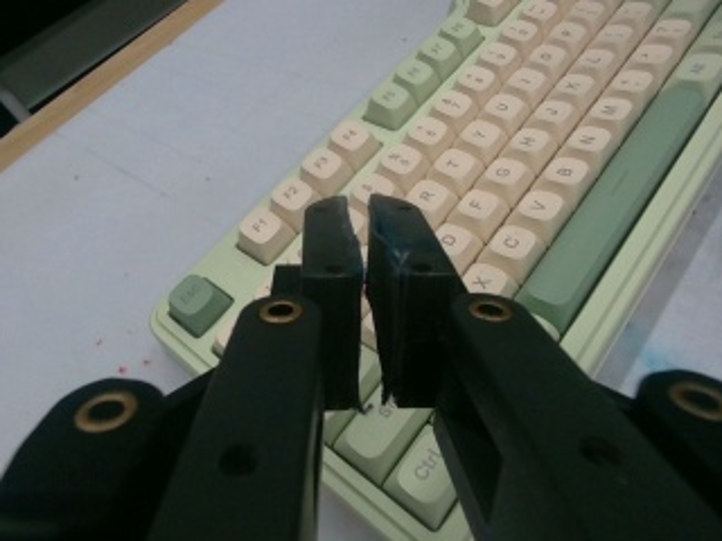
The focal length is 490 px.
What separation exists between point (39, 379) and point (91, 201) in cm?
12.0

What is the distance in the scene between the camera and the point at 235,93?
1.071 feet

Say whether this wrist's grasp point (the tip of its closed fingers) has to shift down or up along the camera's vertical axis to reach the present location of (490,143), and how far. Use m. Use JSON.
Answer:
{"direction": "up", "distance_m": 0.046}

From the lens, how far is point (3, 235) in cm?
29.2

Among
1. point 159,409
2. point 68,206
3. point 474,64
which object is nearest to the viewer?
point 159,409

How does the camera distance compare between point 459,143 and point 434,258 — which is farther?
point 459,143

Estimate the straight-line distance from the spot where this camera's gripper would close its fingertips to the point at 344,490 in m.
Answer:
0.076

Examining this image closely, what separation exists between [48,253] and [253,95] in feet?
0.524

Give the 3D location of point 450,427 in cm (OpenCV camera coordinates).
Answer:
(1.4, 2.6, 8.1)

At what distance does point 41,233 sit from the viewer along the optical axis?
0.934ft

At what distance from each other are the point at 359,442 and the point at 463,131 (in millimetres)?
131

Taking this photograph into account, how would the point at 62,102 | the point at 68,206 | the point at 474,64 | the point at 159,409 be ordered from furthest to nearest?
the point at 62,102 → the point at 68,206 → the point at 474,64 → the point at 159,409

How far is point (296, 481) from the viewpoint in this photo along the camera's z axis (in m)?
0.050

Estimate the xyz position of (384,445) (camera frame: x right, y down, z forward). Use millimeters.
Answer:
(7, 50, 139)

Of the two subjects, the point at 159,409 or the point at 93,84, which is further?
the point at 93,84

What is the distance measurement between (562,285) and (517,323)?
0.091m

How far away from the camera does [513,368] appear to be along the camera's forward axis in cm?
6.7

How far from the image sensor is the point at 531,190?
187 mm

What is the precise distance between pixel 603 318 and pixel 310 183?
11.9cm

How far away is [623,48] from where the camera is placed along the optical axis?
0.716 feet

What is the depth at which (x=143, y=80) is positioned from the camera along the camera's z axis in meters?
0.370

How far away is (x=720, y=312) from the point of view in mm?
171

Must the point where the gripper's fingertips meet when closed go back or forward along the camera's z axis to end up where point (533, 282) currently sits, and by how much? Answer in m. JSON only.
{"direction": "forward", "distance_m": 0.054}

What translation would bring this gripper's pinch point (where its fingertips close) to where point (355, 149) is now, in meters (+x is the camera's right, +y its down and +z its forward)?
(-0.001, -0.046, 0.099)

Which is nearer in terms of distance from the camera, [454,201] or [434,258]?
[434,258]

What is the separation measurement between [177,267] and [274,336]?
188 millimetres

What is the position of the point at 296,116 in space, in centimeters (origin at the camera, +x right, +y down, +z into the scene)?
(-3.9, -9.3, 29.5)
